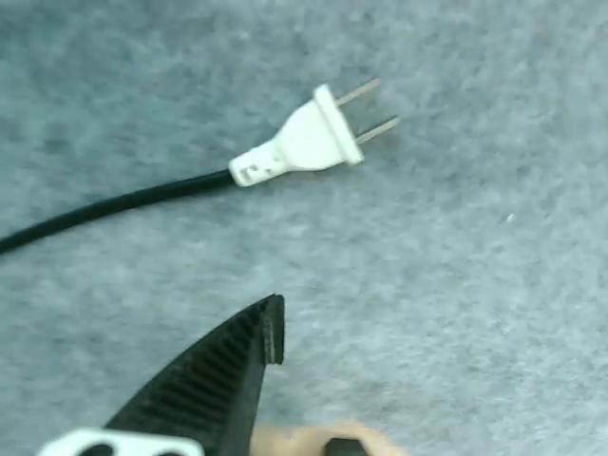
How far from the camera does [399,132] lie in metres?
0.133

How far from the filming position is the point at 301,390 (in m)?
0.171

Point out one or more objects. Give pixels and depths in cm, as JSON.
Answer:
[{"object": "plug", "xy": [310, 138], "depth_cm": 12.6}]

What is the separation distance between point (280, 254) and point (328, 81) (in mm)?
59

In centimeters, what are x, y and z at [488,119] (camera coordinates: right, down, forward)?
(5.3, -3.3, 13.1)

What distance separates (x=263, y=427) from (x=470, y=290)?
0.102 m

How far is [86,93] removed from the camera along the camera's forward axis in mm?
130

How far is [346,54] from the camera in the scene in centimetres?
12.3

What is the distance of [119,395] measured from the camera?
17.7cm

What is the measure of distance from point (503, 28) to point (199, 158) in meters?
0.097

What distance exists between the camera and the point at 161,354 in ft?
0.552

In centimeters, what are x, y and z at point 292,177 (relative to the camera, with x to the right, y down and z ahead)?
(-0.7, -1.7, 13.9)

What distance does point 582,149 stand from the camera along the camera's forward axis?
13.4 cm

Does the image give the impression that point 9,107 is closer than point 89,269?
Yes

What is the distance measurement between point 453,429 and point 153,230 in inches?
5.70

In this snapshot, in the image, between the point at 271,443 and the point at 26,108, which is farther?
the point at 271,443

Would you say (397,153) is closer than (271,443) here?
Yes

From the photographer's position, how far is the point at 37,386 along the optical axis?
17.5 cm
